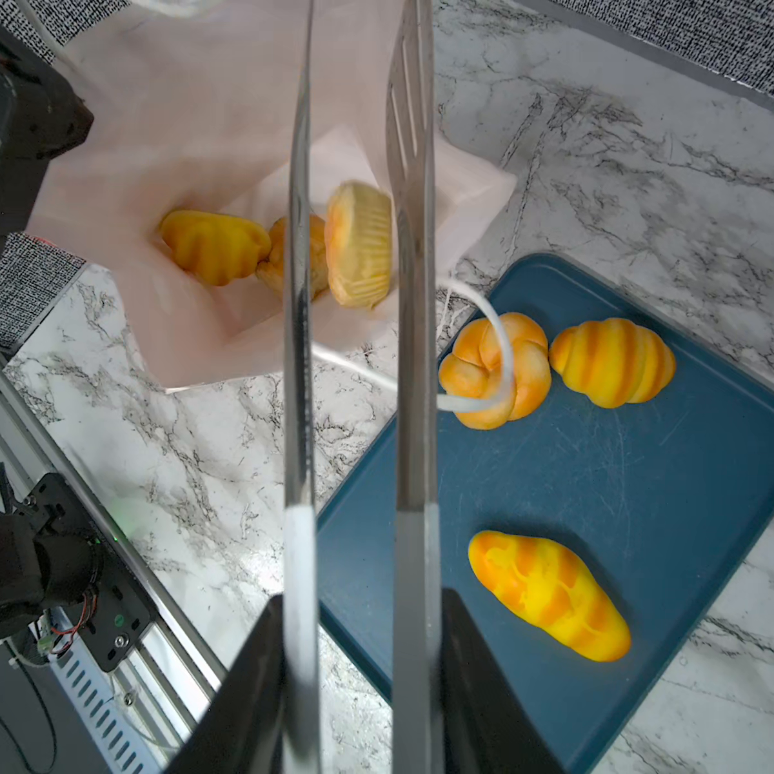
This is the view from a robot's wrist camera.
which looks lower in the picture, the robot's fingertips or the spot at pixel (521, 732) The spot at pixel (521, 732)
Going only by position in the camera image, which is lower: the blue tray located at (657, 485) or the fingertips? The fingertips
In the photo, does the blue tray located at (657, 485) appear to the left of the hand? No
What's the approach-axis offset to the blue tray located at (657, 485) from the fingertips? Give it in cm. 22.2 centimeters
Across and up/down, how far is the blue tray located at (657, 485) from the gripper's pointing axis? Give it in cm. Right by 24.4 centimeters, down by 14.7 centimeters
